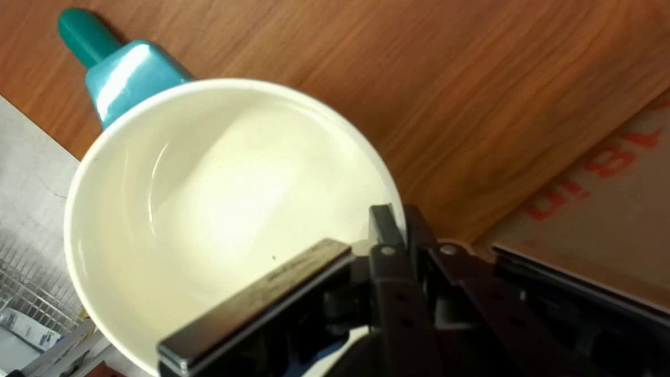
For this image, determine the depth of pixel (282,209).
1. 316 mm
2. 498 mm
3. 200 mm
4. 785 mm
3

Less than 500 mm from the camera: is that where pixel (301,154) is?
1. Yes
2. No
1

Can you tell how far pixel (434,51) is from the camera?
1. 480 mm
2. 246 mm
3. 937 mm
2

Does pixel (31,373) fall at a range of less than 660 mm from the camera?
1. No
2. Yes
1

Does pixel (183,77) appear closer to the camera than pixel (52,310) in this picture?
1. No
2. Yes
2

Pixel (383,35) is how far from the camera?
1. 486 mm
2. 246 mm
2

